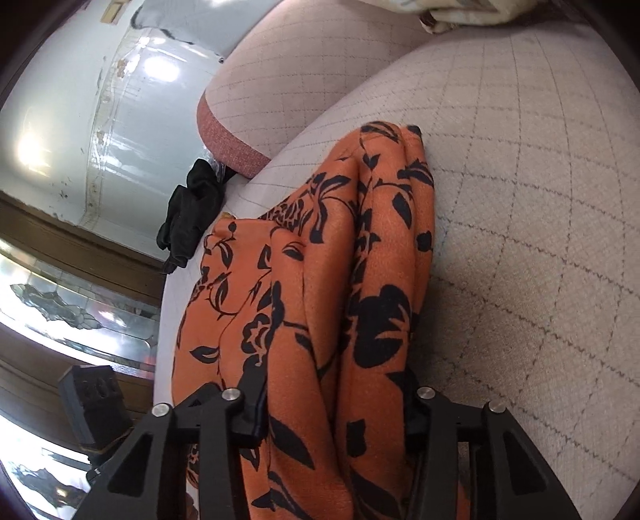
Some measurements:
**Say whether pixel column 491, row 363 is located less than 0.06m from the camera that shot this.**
no

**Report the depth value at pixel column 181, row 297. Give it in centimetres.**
I'd estimate 46.2cm.

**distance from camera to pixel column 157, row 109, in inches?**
About 20.2in from the camera.

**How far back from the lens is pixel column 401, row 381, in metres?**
Estimated at 0.071m.

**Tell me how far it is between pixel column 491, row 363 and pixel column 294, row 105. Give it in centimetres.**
My estimate is 43.6cm.

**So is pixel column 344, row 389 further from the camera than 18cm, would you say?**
no

